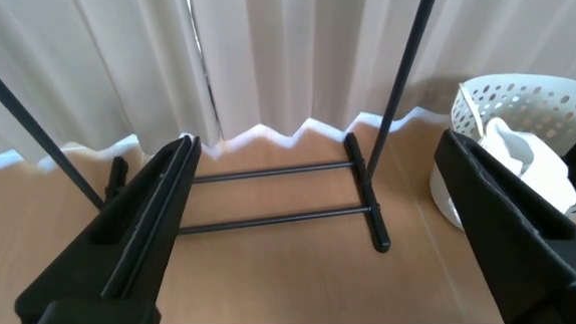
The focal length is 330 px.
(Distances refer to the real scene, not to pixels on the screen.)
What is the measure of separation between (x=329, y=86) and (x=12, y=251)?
40.26 inches

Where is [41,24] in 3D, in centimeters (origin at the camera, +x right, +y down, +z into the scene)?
(-54.4, -30.4, 72.9)

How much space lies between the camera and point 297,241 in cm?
93.0

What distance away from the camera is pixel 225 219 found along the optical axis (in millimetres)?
973

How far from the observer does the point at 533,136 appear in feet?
2.18

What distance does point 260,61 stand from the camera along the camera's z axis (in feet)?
3.04

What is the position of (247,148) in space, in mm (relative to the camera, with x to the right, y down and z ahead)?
(-139, -46, 1138)

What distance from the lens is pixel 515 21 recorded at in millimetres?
934

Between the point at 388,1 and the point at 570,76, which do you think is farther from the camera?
the point at 570,76

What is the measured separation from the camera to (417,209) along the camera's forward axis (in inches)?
38.85

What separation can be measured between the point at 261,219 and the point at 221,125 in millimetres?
318

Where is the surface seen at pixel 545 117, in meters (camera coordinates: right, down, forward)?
(0.724, -0.124, 0.907)

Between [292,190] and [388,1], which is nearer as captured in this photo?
[388,1]

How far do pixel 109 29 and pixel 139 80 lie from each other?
0.15 metres

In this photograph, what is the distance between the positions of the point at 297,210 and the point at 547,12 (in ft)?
3.01

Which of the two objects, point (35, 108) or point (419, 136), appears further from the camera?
point (419, 136)

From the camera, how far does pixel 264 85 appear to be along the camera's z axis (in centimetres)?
99.4

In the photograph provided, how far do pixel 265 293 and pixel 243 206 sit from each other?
0.27 metres

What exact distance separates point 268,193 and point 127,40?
0.56 meters

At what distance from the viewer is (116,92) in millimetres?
853

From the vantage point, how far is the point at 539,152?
0.63 m
